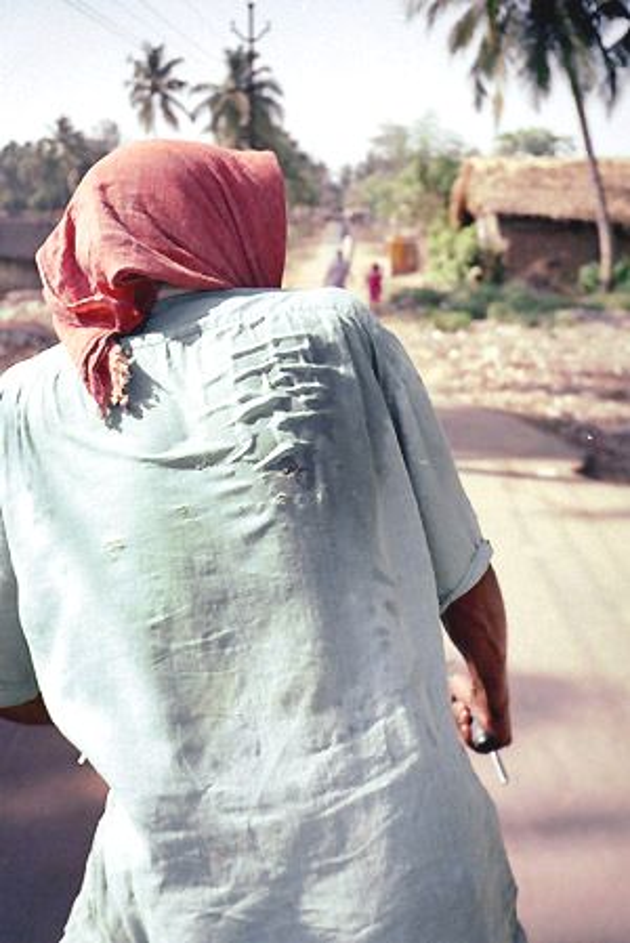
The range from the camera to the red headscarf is 1.5 m.
